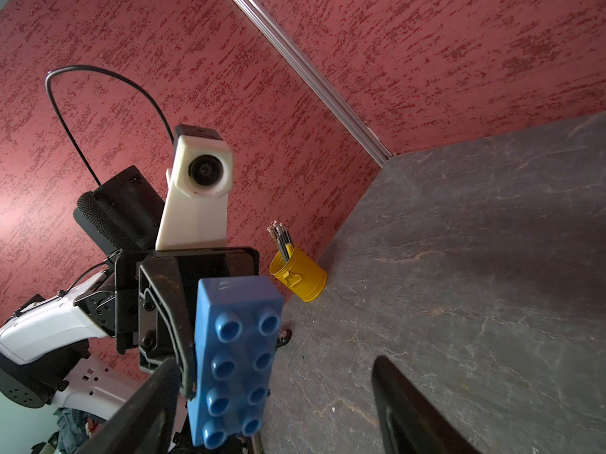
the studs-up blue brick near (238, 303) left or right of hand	left
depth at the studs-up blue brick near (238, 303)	9.7cm
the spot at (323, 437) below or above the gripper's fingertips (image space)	below
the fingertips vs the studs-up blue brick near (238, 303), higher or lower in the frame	lower
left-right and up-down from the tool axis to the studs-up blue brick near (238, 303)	1.4cm to the left; 2.0cm up
